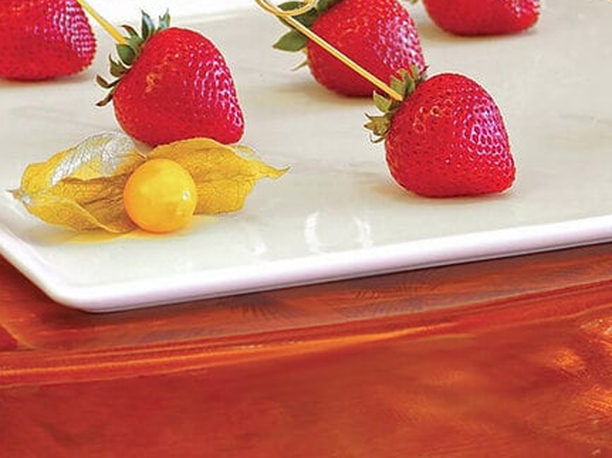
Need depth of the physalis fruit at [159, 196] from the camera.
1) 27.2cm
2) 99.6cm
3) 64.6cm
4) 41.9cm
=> 3) 64.6cm
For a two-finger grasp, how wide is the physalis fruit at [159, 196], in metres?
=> 0.018m.
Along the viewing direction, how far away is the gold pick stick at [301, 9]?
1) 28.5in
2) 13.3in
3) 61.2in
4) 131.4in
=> 1) 28.5in
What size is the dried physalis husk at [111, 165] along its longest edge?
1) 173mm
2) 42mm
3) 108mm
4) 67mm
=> 4) 67mm
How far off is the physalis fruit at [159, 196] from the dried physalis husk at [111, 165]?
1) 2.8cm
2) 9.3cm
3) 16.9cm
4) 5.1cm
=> 1) 2.8cm
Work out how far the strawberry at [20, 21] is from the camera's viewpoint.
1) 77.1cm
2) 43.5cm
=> 1) 77.1cm
